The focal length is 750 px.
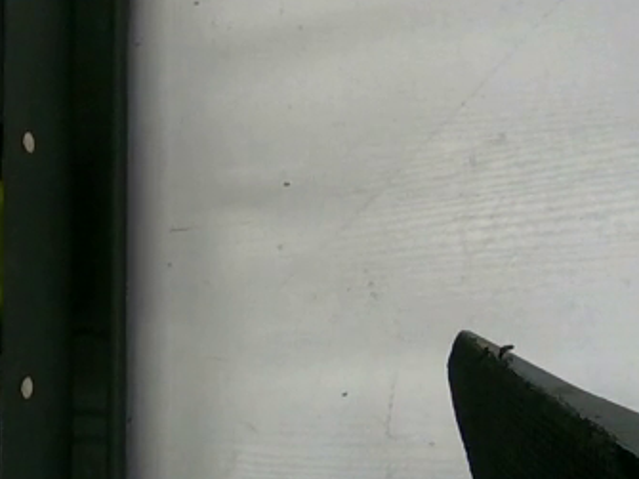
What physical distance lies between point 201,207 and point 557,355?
168 millimetres

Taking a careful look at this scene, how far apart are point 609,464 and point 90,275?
0.26 m

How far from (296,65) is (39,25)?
116 millimetres

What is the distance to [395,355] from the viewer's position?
32.7cm

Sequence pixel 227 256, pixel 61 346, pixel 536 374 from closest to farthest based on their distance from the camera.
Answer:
pixel 536 374 → pixel 61 346 → pixel 227 256

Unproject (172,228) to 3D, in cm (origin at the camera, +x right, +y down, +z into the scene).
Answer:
(-7.1, -0.5, 35.5)

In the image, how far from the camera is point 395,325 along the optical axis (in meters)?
0.33

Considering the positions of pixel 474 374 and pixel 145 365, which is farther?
pixel 145 365

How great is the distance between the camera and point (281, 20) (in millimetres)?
348

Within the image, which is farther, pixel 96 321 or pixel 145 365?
pixel 145 365

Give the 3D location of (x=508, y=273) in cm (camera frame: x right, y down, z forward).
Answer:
(7.6, 1.4, 31.8)

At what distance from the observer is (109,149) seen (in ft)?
1.03

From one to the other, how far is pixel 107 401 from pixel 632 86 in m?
0.25

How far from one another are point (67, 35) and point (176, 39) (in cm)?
6.6

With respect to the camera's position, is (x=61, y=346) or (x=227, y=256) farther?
(x=227, y=256)

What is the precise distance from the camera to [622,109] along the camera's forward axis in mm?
312

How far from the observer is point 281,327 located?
339 mm

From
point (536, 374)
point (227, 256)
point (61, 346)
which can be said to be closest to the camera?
point (536, 374)

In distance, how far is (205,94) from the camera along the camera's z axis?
35.5cm

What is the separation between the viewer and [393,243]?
33.0 cm

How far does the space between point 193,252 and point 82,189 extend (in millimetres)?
64

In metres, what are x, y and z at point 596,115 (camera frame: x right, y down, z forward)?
(0.110, -0.050, 0.314)

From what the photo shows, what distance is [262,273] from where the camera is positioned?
1.126 feet
